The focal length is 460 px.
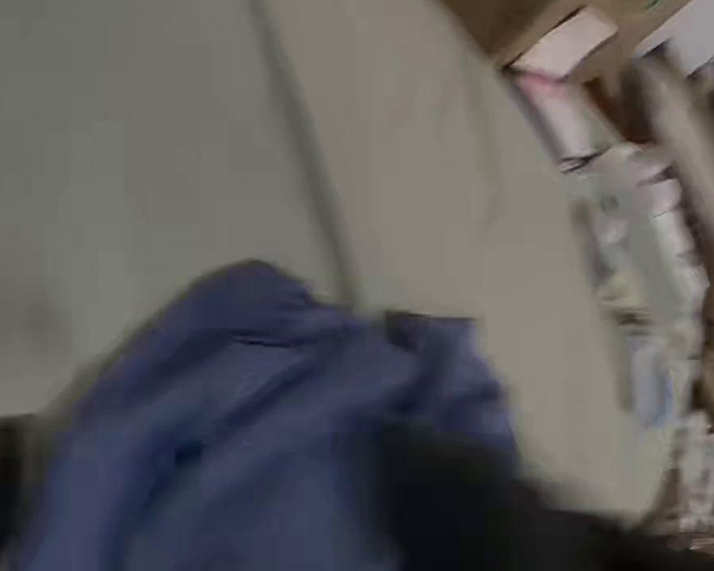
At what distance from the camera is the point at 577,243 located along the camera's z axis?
1.733 feet

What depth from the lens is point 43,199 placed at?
163mm

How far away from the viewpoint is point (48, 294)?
0.16 meters

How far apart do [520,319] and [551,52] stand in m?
0.47

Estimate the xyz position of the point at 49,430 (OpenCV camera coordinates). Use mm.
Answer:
(-112, 61, 143)

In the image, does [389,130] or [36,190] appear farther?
[389,130]

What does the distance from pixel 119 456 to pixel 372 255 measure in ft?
0.62

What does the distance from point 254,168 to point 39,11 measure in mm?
159

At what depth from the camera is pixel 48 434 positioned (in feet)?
0.47

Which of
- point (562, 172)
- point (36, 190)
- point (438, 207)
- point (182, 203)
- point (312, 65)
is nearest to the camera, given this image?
point (36, 190)

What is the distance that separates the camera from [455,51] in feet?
1.63

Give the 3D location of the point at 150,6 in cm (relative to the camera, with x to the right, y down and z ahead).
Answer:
(-12.1, -17.8, 23.3)

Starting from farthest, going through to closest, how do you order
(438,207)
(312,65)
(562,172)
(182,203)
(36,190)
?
(562,172), (438,207), (312,65), (182,203), (36,190)

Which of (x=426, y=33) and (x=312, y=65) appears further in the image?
(x=426, y=33)

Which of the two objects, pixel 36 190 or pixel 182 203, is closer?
pixel 36 190

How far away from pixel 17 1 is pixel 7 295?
7.06 inches

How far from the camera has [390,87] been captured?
1.203ft

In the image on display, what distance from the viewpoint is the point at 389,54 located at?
389 millimetres

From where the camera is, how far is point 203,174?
22.2cm

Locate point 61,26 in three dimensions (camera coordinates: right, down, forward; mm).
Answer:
(-156, -146, 188)

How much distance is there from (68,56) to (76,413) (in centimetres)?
18.5

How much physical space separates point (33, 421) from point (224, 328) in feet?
0.28

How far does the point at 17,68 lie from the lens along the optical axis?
6.54 inches
